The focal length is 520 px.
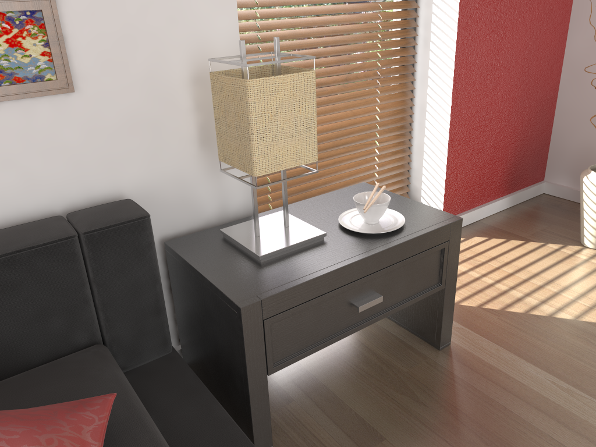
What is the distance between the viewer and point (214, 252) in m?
1.28

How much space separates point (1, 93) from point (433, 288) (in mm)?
1148

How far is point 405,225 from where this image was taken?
138cm

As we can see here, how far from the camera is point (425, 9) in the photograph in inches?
80.7

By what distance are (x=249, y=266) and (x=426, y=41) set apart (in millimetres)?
1369

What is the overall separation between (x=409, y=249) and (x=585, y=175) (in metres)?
1.13

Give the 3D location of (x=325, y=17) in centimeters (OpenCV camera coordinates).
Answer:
(10, -73, 182)

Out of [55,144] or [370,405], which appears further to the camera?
[370,405]

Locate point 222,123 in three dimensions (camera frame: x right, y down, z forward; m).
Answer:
(-0.18, -0.23, 1.20)

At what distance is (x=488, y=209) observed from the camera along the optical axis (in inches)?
95.7

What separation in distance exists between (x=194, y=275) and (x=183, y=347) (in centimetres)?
34

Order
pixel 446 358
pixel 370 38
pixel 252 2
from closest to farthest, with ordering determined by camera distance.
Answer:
pixel 446 358 → pixel 252 2 → pixel 370 38

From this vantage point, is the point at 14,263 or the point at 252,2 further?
the point at 252,2

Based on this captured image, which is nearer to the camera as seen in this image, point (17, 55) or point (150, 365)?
point (17, 55)

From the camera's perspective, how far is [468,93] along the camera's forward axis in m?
2.11

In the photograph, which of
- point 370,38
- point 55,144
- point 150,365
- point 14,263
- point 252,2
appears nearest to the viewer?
point 14,263

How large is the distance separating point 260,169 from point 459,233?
614mm

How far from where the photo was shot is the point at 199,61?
51.1 inches

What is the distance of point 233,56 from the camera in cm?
121

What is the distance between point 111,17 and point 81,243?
0.51 metres

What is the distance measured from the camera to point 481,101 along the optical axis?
218 centimetres

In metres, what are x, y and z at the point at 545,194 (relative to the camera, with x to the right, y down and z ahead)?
(1.28, -0.15, 2.68)

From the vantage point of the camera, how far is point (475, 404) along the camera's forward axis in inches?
53.1
